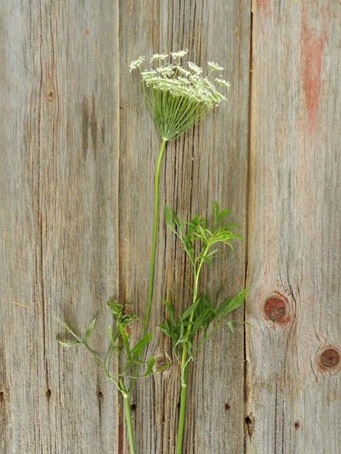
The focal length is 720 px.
What depth would a depth sensor at the camera report for the white flower cluster? Answer in cm. Format: JSON
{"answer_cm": 76.1}
What depth would a depth sensor at the camera report for the green leaf near (125, 340)? Answer in cm. Format: JSON
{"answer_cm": 76.0}
What depth would a depth sensor at the camera report for the green flower stalk near (174, 116)? Answer in cm. Format: JSON
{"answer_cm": 77.6}
What depth would a depth sensor at the camera report for the green stem near (155, 238)? Answer in cm. Format: JSON
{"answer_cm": 78.5}
What depth would a depth sensor at the camera report for pixel (64, 50)? Answer in cm. Format: JSON
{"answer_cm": 80.4}
What depth would a depth sensor at the camera report for pixel (146, 203)? Answer in cm. Format: JSON
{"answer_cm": 81.1}
